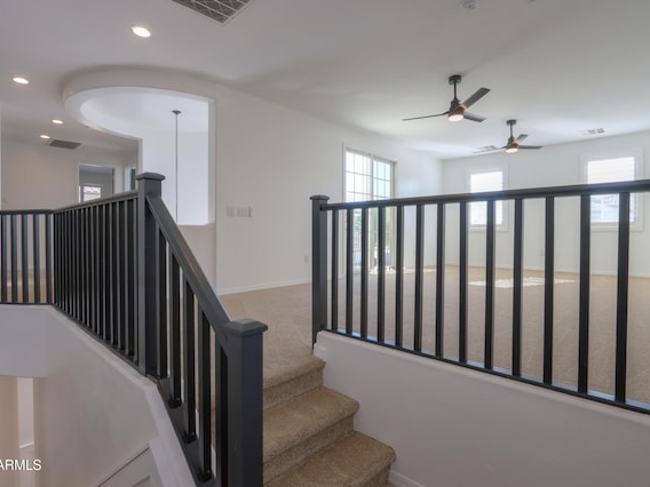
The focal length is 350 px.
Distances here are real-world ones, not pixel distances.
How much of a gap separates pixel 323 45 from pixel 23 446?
7272 mm

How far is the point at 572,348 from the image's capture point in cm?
246

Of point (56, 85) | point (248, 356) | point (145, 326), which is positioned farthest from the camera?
point (56, 85)

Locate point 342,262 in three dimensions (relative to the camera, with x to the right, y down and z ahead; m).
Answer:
(0.30, 0.32, 6.00)

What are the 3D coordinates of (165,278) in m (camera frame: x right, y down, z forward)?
(-0.74, 0.16, 1.64)

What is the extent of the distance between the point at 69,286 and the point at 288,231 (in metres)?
2.95

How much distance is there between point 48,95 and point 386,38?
4261 millimetres

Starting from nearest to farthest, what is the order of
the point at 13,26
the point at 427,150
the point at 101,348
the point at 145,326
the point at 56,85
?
the point at 145,326
the point at 101,348
the point at 13,26
the point at 56,85
the point at 427,150

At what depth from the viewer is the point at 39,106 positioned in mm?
4885

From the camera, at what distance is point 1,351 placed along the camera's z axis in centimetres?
330

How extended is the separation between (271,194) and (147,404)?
12.1 ft

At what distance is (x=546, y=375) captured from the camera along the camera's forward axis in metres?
1.54

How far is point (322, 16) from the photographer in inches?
116

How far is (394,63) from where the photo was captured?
3.77 metres

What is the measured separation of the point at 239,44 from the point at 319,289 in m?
2.53

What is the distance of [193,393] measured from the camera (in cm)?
138

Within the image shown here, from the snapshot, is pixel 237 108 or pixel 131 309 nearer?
pixel 131 309

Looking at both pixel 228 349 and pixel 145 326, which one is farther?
pixel 145 326

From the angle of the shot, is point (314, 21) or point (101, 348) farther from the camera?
point (314, 21)

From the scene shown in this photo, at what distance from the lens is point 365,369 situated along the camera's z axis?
2.16 m

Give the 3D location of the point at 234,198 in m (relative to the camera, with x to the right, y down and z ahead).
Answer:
(-1.17, -0.58, 4.54)

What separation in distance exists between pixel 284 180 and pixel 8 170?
541 cm

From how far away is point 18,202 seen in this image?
6578 millimetres
